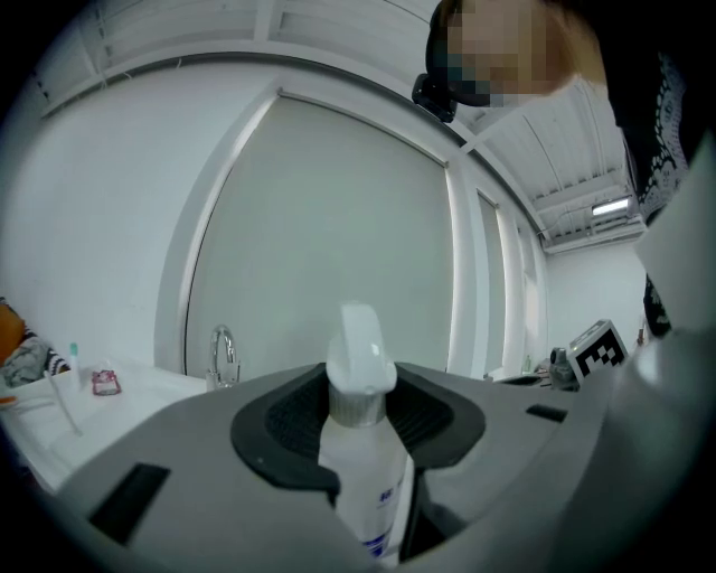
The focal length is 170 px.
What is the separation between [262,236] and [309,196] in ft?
1.036

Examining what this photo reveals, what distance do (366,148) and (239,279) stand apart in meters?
1.123

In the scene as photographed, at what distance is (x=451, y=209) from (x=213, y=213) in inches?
64.11

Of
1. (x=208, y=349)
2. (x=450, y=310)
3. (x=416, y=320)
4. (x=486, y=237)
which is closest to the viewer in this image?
(x=208, y=349)

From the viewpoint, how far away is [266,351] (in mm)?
656

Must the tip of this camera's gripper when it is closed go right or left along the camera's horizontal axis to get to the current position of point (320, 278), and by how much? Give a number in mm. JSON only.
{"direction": "left", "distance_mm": 186}

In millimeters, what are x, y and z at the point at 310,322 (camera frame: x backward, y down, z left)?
(-745, 171, 218)

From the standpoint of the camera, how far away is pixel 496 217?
1.620 meters

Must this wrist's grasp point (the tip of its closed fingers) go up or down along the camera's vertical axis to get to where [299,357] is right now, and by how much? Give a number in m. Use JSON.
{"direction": "down", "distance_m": 0.275}

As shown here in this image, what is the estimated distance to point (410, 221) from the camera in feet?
3.428

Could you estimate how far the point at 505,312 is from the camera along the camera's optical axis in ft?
4.848

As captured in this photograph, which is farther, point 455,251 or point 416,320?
point 455,251

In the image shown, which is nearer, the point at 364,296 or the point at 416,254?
the point at 364,296

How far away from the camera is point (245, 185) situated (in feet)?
2.171

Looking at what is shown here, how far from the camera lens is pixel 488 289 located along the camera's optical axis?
1.106m

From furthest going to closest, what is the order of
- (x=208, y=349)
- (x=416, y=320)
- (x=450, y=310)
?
(x=450, y=310), (x=416, y=320), (x=208, y=349)

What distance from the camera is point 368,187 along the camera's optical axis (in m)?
0.939

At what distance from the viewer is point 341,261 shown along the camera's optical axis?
0.832m

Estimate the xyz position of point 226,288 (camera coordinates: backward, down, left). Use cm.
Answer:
(-61.1, 1.2, 55.9)

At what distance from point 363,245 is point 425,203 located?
0.666 m

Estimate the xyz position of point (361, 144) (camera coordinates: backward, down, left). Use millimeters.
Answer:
(-958, -962, -25)

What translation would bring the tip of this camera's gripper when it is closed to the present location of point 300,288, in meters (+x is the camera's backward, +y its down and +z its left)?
(-0.631, -0.041, 0.270)

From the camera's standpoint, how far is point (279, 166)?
733 mm

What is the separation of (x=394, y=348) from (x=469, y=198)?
131.7 cm

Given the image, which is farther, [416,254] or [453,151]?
[453,151]

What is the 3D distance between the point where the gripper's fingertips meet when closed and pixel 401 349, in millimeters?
911

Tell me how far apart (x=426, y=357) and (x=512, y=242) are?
1734mm
